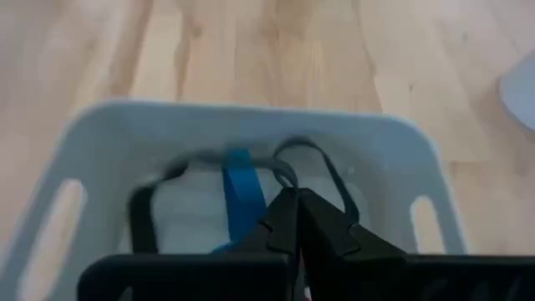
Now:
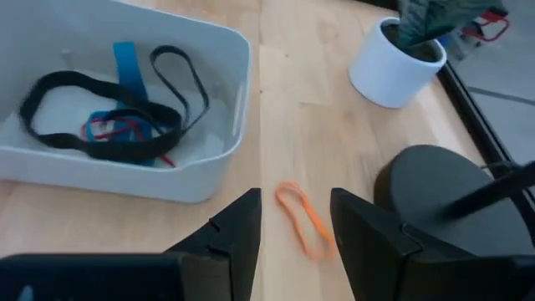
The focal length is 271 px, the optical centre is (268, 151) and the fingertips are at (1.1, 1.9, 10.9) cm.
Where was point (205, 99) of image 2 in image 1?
[342, 193]
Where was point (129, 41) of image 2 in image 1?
[241, 149]
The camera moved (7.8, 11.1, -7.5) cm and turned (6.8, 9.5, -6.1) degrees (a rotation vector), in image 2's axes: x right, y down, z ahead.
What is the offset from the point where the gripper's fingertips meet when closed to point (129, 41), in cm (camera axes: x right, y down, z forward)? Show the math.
Same point in image 1: (241, 149)
Lens distortion: small
Without the rotation = (241, 149) rotated by (-6.8, -9.5, 6.1) degrees = (193, 176)
Disparity in y = 176 - 41 = 135 px
Pixels from centre = 176 - 151 = 25 px
Depth = (focal length · move down - pixels from centre · move ahead) / disparity = (271 · 11.1 - 25 · (-7.5)) / 135 = (3008.1 - (-187.5)) / 135 = 3195.6 / 135 = 23.7 cm
Right of the camera ≈ -12.3 cm
Down from the camera ≈ -9.7 cm
Offset = (right, down, depth) - fingertips = (-12.3, -9.7, 23.7) - (1.1, 1.9, 10.9) = (-13.4, -11.6, 12.8) cm
Would the fingertips close on that exact spot? no
